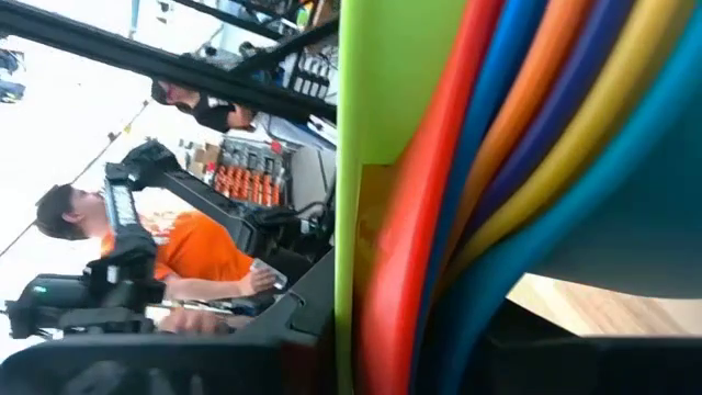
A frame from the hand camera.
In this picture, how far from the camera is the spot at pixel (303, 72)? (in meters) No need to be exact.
The spot at pixel (303, 72) sits about 1.81m away.
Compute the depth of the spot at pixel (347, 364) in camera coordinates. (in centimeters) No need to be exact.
I'd say 7cm.
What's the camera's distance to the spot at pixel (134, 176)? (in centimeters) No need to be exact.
It's about 61cm away.
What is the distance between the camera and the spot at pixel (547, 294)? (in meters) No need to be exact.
Roughly 0.22m from the viewpoint.
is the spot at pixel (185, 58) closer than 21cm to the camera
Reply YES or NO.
NO
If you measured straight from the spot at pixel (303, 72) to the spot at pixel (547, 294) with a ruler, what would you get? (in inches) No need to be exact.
Just about 70in.
